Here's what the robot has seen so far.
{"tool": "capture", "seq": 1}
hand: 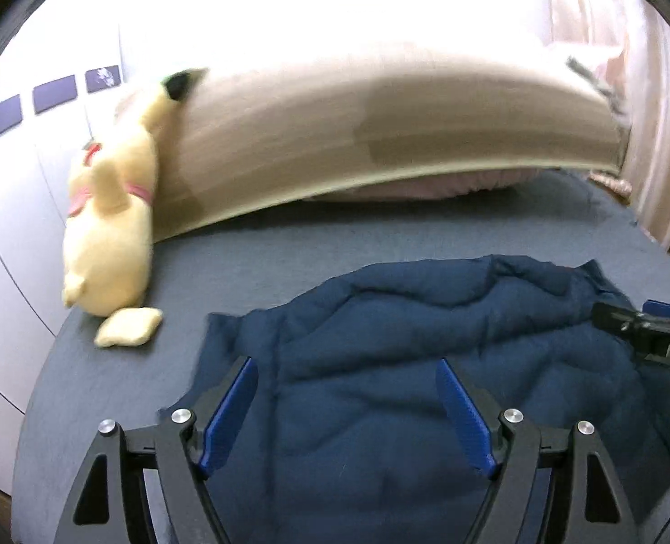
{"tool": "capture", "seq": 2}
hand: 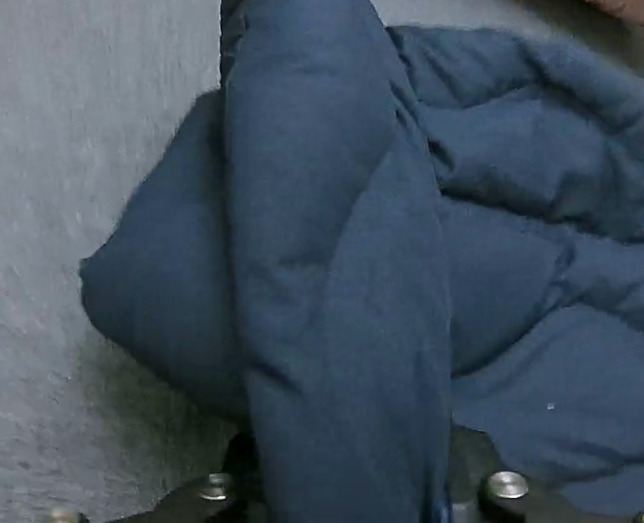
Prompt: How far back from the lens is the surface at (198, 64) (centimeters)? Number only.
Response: 23.4

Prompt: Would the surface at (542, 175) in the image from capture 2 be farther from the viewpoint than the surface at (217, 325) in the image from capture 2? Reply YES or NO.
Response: YES

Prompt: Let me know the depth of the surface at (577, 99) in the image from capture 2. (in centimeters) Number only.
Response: 20.8

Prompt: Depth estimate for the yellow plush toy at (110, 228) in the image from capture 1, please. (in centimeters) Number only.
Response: 24.7

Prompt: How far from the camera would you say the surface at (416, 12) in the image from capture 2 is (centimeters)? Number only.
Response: 34.3

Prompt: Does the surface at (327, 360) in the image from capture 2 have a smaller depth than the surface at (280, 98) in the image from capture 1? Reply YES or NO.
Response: YES

